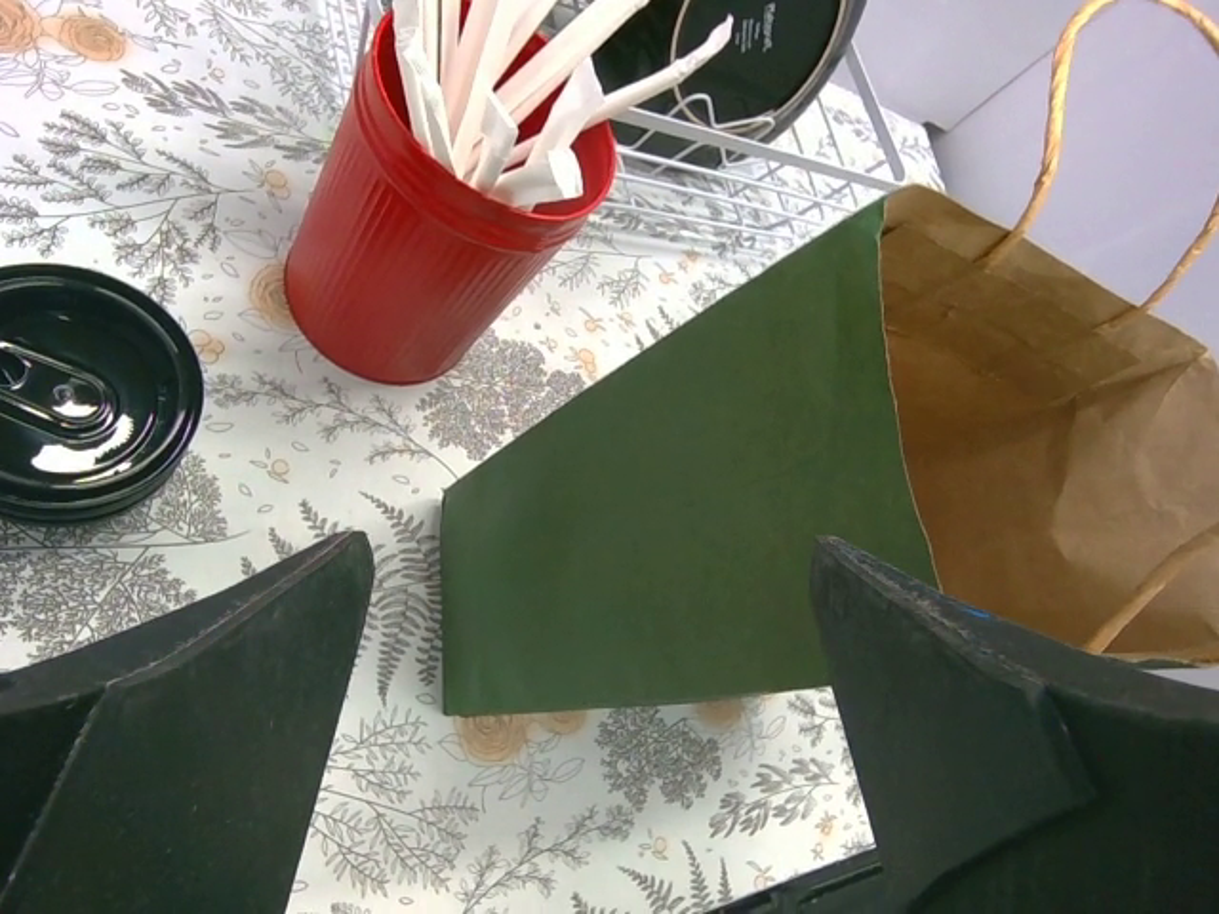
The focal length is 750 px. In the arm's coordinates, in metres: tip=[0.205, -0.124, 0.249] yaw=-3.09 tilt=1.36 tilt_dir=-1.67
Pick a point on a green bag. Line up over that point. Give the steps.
Green bag: at (629, 547)
Going straight down, the gripper lands at: (295, 691)
Error right in the image ≈ 0.060 m
Error up in the image ≈ 0.032 m
Image right, in the arm's axes = (cos(yaw), sin(yaw)) = (cos(-3.09), sin(-3.09)) = (-0.999, -0.052)
Image up, in the arm's axes = (-sin(yaw), cos(yaw)) = (0.052, -0.999)
Move = error right · image right + error up · image up = 0.060 · (-0.999, -0.052) + 0.032 · (0.052, -0.999) = (-0.058, -0.035) m
Goal = tip + move = (0.205, -0.124) + (-0.058, -0.035) = (0.147, -0.159) m
Distance to move = √((-0.058)² + (-0.035)²) = 0.068 m
Lined up to begin with (within 0.02 m)? 0.068 ≥ 0.02, so no
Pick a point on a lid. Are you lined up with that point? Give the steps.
Lid: at (99, 370)
Going straight down, the gripper lands at: (295, 691)
Error right in the image ≈ -0.102 m
Error up in the image ≈ 0.106 m
Image right, in the arm's axes = (cos(yaw), sin(yaw)) = (cos(-3.09), sin(-3.09)) = (-0.999, -0.052)
Image up, in the arm's axes = (-sin(yaw), cos(yaw)) = (0.052, -0.999)
Move = error right · image right + error up · image up = -0.102 · (-0.999, -0.052) + 0.106 · (0.052, -0.999) = (0.107, -0.101) m
Goal = tip + move = (0.205, -0.124) + (0.107, -0.101) = (0.312, -0.225) m
Distance to move = √(0.107² + (-0.101)²) = 0.147 m
Lined up (within 0.02 m)? 0.147 ≥ 0.02, so no
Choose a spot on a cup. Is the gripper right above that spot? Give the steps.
Cup: at (408, 261)
Going straight down, the gripper lands at: (295, 691)
Error right in the image ≈ -0.008 m (measured in the arm's xy plane; from this camera angle, the point appears right of the landing spot)
Error up in the image ≈ 0.158 m
Image right, in the arm's axes = (cos(yaw), sin(yaw)) = (cos(-3.09), sin(-3.09)) = (-0.999, -0.052)
Image up, in the arm's axes = (-sin(yaw), cos(yaw)) = (0.052, -0.999)
Move = error right · image right + error up · image up = -0.008 · (-0.999, -0.052) + 0.158 · (0.052, -0.999) = (0.016, -0.157) m
Goal = tip + move = (0.205, -0.124) + (0.016, -0.157) = (0.221, -0.281) m
Distance to move = √(0.016² + (-0.157)²) = 0.158 m
Lined up (within 0.02 m)? 0.158 ≥ 0.02, so no
